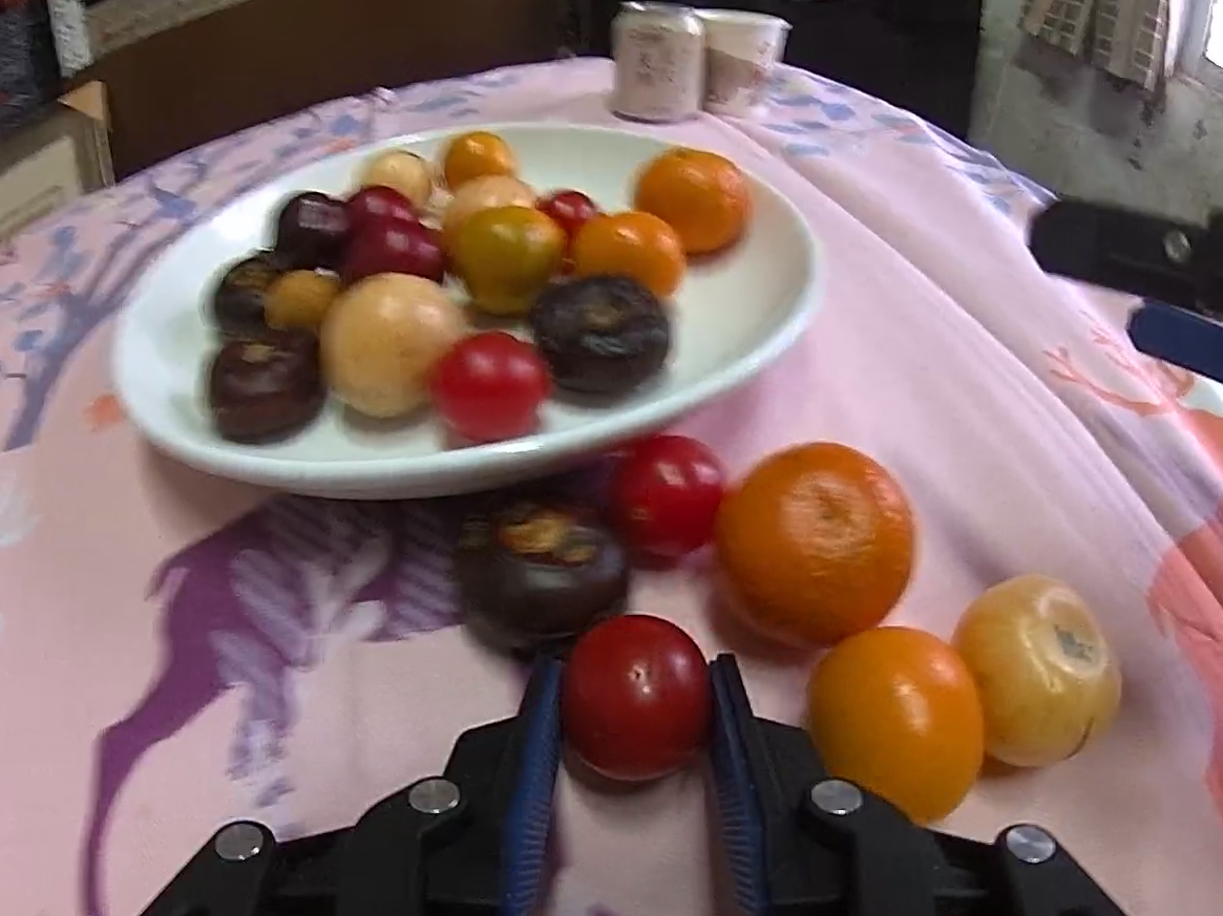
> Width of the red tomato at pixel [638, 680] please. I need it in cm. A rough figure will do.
3 centimeters.
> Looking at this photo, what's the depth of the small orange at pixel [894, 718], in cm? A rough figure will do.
10 centimeters.
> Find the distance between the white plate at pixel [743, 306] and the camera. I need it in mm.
213 millimeters.
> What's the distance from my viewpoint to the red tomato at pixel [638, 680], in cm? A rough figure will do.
11 centimeters.
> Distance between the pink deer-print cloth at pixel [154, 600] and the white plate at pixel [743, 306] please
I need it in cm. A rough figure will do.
21 centimeters.
